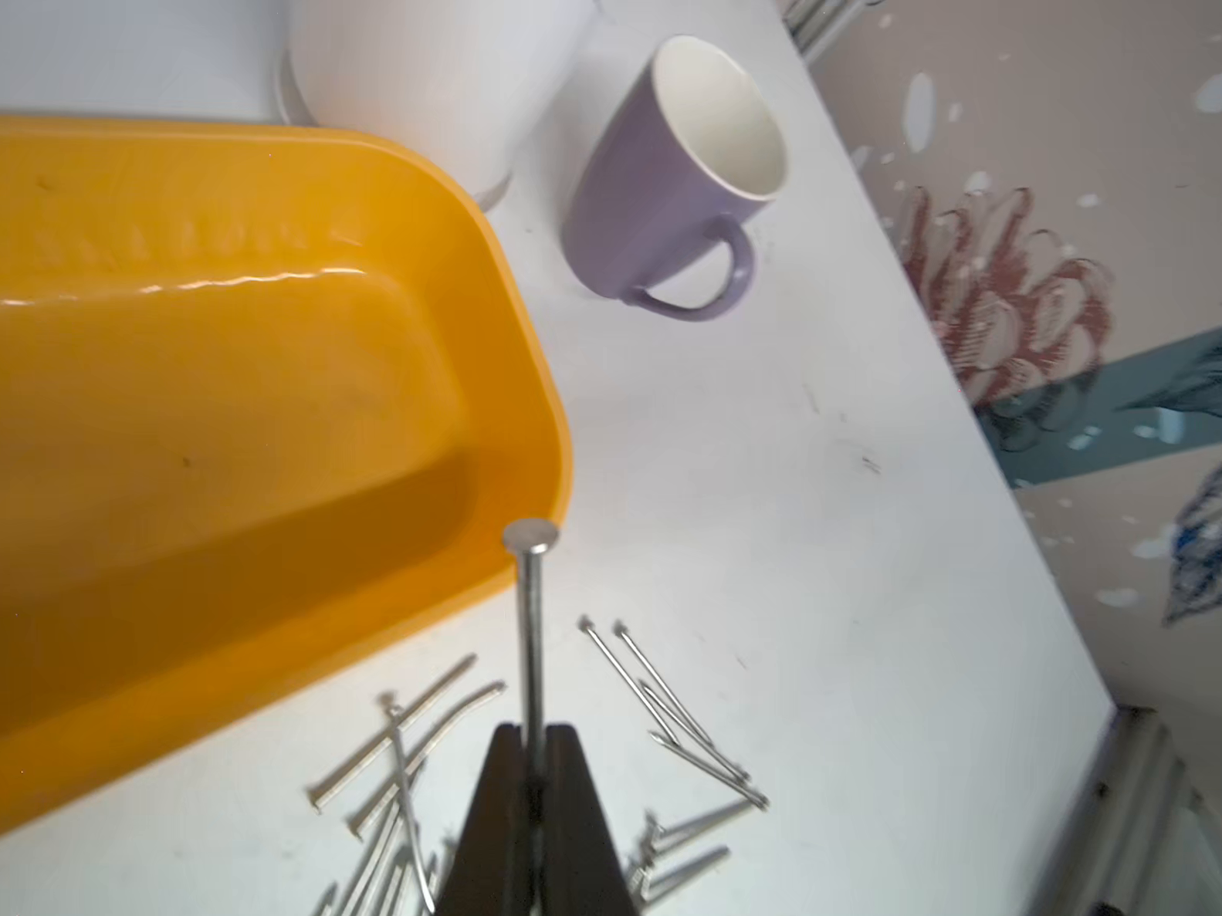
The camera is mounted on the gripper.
the purple mug, width
Report lengths in cm.
8.2 cm or so.
Give the depth of the purple mug relative to the camera. Report lengths in cm.
The camera is 22.2 cm from the purple mug.
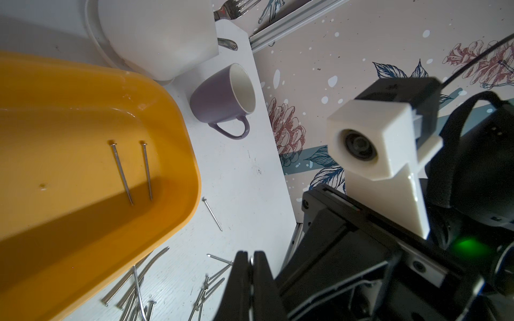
Give the depth of the purple mug relative to the camera. Report lengths in cm.
The camera is 29.3 cm from the purple mug.
